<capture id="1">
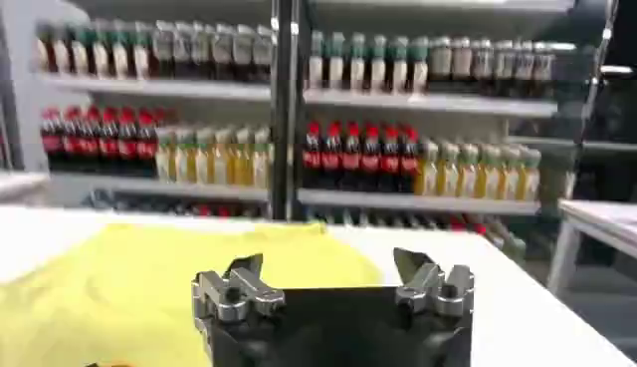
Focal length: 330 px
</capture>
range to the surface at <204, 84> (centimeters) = 113.8
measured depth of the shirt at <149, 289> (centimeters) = 44.7
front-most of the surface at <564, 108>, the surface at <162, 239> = surface at <162, 239>
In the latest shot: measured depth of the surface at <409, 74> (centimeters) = 116.2
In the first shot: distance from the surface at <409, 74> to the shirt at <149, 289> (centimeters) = 105.0
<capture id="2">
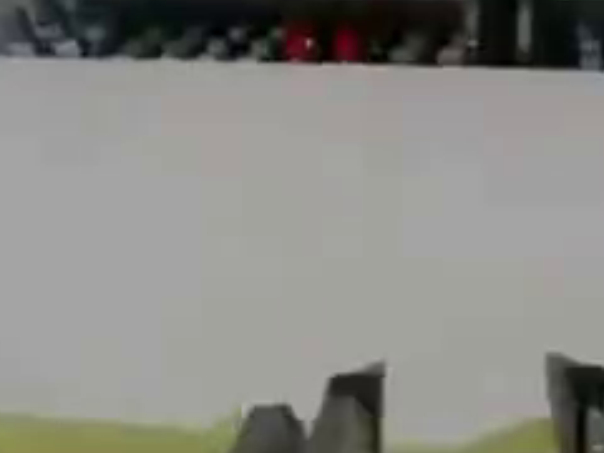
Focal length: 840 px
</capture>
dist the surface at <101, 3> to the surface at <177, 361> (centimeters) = 122.8
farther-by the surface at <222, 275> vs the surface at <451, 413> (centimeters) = 10.1
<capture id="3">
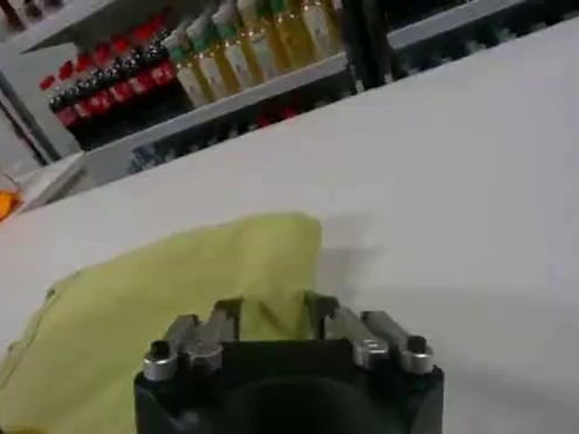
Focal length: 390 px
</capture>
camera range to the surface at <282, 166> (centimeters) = 42.4
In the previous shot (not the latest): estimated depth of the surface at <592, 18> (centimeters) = 117.5
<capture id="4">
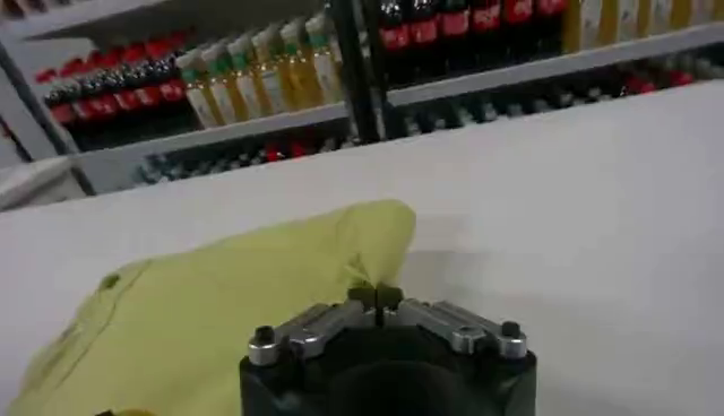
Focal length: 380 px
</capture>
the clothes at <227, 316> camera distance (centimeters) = 26.0
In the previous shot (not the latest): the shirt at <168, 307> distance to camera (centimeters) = 25.6
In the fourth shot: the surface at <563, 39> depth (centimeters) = 88.0
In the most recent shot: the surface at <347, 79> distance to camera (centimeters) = 85.0
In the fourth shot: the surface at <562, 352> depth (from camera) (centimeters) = 19.8
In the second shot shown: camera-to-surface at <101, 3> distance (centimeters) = 147.9
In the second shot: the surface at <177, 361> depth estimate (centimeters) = 36.3
